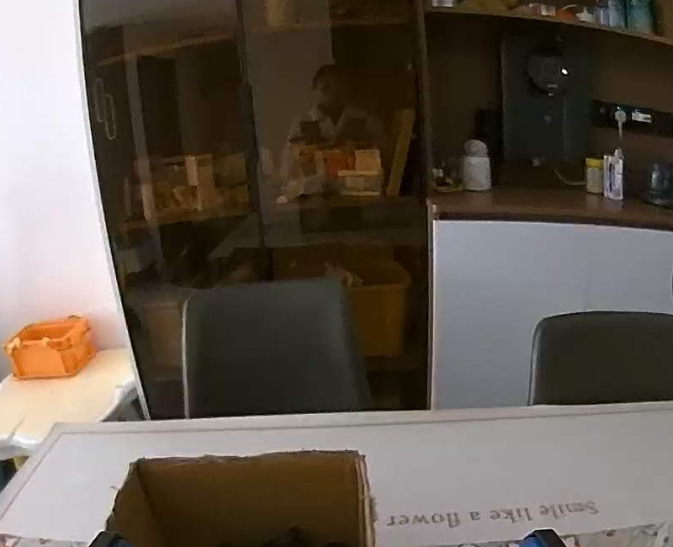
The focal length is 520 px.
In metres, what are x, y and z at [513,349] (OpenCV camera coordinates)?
(0.440, 0.175, 1.227)

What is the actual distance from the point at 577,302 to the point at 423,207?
0.45 meters

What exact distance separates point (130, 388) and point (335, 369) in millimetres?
732

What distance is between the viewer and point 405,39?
46.27 inches

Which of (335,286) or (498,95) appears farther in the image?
(498,95)

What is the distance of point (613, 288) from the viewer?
1.17 metres

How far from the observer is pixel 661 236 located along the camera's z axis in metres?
1.12

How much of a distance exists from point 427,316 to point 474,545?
33.30 inches

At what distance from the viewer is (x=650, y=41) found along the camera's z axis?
1.24m

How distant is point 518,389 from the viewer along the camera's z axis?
1254 mm

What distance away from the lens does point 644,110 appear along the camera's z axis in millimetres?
1398

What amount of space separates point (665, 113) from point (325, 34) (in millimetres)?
1100

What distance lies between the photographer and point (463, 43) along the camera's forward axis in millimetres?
1419

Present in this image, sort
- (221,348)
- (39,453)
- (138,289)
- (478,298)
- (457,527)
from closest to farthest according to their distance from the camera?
(457,527) < (39,453) < (221,348) < (478,298) < (138,289)

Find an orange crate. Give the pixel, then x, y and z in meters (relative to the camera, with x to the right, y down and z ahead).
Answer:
[47,347], at (-0.961, 0.204, 1.529)

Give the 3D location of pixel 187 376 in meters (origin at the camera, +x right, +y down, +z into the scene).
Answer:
(-0.329, 0.219, 1.093)

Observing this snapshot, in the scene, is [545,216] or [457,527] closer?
[457,527]

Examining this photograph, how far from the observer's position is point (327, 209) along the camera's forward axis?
135.4 cm
